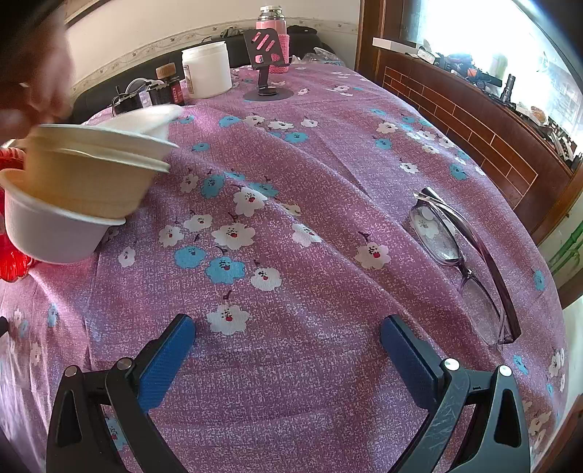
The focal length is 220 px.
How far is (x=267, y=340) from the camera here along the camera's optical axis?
10.7 cm

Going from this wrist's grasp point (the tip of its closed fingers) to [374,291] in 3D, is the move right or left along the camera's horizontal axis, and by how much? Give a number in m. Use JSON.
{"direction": "right", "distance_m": 0.046}

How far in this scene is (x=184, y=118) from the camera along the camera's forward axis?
254 millimetres

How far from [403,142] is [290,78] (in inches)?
11.94

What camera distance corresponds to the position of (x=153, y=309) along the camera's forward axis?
0.115 metres

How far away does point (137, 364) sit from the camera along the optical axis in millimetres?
62

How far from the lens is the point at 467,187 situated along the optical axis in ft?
0.555

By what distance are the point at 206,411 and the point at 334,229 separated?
0.132 m

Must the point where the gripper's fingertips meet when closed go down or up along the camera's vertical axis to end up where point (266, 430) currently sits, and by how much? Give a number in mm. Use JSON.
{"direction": "down", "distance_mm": 49}

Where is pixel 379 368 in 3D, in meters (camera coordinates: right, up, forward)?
(0.047, -0.060, 0.096)

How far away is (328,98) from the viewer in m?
0.278

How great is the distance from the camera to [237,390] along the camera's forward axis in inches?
3.65

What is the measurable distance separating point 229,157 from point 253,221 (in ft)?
0.292

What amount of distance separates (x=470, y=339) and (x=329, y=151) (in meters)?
0.197

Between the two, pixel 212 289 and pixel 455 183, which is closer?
pixel 212 289

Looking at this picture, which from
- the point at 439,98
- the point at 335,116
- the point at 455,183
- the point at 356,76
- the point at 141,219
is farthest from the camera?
the point at 439,98

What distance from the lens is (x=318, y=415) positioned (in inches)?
3.36

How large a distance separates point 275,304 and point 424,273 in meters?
0.091

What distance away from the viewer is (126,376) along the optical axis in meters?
0.054

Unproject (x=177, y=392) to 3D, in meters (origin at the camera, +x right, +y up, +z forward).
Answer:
(-0.057, -0.074, 0.089)

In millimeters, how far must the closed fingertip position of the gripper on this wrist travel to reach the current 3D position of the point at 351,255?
51

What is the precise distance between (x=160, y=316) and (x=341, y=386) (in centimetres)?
10.7

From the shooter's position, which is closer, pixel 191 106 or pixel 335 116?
pixel 335 116

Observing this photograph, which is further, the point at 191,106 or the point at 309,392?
the point at 191,106

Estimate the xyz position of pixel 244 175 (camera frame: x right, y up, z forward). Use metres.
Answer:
(-0.036, 0.062, 0.176)

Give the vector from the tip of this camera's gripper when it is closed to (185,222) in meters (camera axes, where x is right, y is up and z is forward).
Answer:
(-0.075, 0.057, 0.020)

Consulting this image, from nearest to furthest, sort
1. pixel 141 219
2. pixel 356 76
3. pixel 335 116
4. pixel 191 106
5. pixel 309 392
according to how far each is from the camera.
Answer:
pixel 309 392
pixel 141 219
pixel 335 116
pixel 191 106
pixel 356 76
